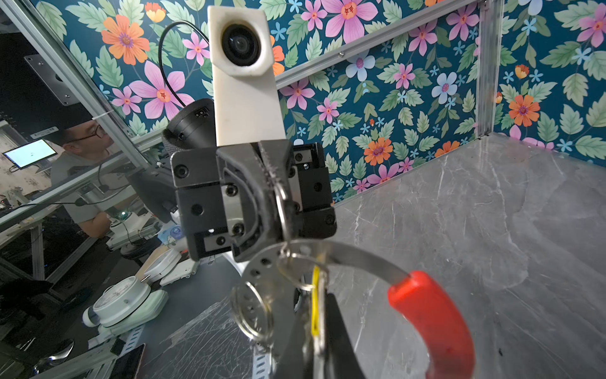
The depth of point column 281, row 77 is 545 millimetres.
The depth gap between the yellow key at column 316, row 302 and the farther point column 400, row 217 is 494 millimetres.
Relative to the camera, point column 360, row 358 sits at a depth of 361 millimetres.
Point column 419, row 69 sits 641 millimetres from the camera.
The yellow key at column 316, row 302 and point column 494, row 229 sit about 534 millimetres from each other.
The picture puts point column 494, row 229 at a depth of 451 millimetres.
